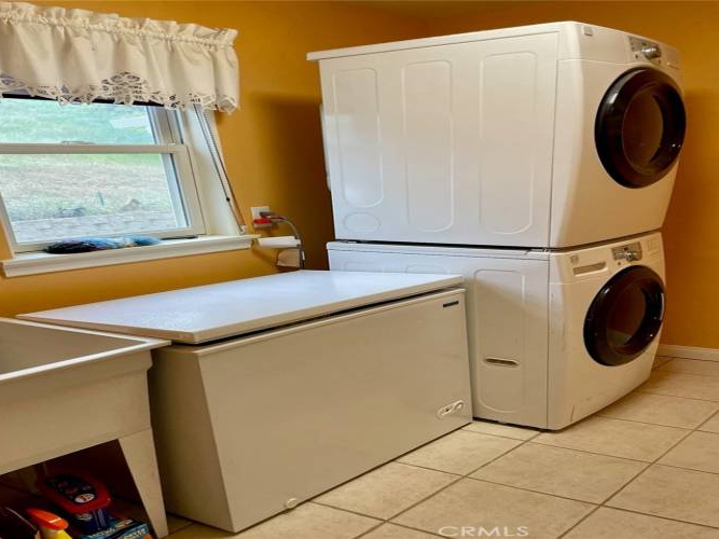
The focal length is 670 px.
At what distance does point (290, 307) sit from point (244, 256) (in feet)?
3.62

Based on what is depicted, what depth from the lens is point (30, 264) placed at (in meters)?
2.35

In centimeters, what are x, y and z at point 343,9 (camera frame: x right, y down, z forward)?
(-9, -139, 357)

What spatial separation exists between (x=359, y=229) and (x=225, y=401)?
1281 mm

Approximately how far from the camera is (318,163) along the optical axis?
3.48 m

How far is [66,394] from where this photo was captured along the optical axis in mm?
1656

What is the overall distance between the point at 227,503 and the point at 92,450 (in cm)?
63

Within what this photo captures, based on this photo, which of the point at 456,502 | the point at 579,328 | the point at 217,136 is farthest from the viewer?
the point at 217,136

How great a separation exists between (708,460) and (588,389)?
484mm

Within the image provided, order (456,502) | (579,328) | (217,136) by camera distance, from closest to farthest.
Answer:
(456,502)
(579,328)
(217,136)

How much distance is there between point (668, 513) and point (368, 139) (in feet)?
5.67

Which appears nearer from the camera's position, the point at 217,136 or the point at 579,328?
the point at 579,328

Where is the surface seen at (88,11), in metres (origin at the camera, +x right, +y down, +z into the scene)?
(-1.01, -0.96, 2.46)

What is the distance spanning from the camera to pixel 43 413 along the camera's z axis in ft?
5.30

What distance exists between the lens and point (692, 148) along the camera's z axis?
3282mm

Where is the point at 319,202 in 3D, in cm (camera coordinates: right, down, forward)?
(-21, -35, 349)

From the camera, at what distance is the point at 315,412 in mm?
2088

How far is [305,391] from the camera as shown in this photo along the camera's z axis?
2059 mm

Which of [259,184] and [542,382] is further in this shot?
[259,184]

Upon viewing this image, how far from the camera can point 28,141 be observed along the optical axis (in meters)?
2.56

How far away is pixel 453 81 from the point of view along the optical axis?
254cm

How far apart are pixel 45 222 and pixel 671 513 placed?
238 cm
